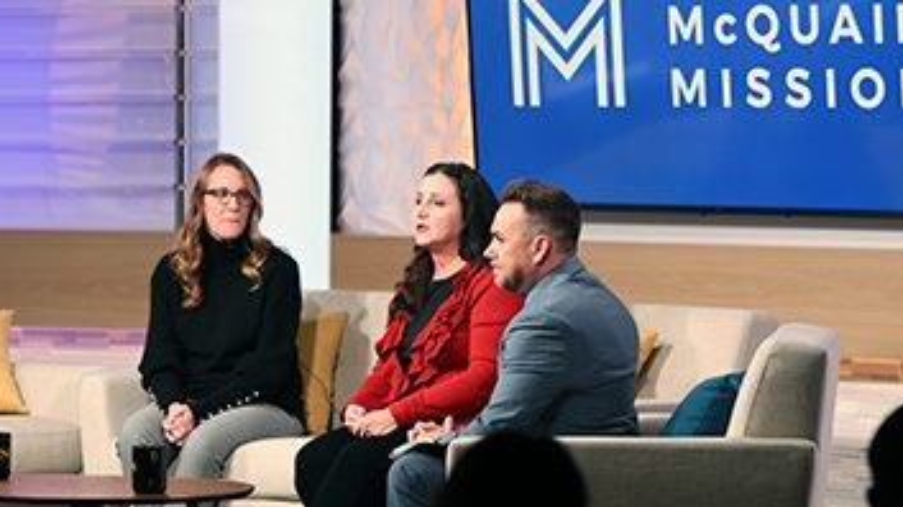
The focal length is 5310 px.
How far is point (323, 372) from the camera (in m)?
13.397
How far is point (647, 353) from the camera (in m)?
12.648
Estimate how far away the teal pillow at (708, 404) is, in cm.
1139.1
